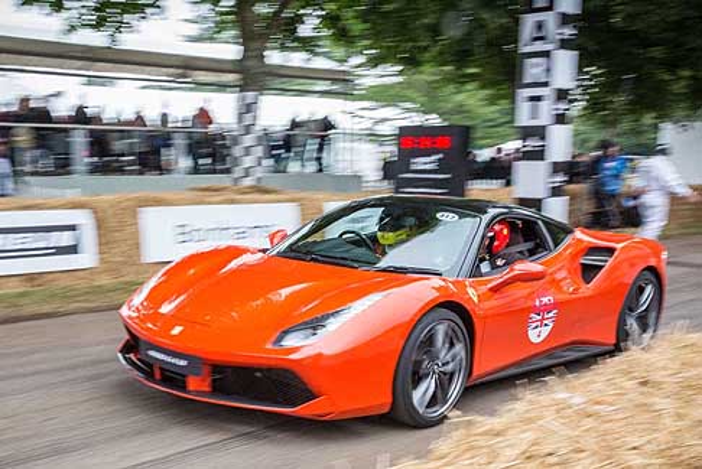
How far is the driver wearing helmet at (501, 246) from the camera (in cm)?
533.6
